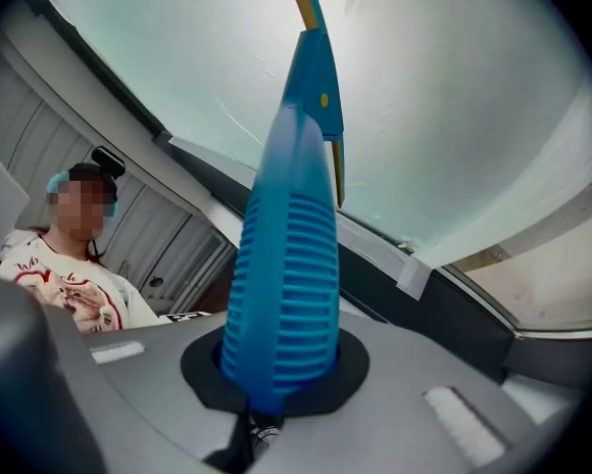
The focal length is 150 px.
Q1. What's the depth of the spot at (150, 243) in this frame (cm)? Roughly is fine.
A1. ~156 cm

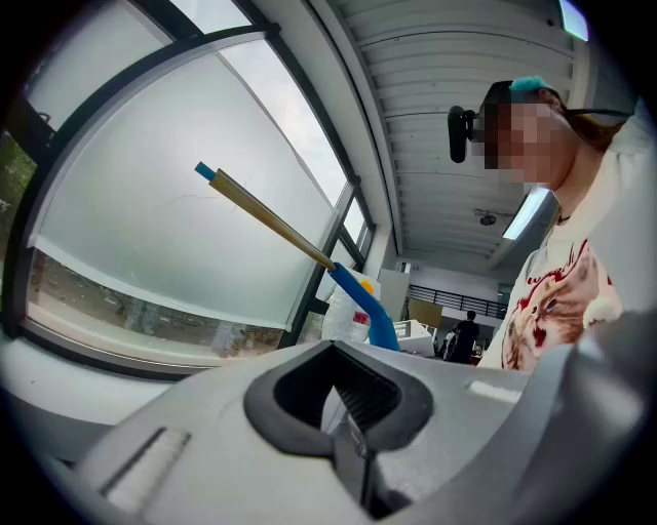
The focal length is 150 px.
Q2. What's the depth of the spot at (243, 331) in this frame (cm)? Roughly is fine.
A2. ~114 cm

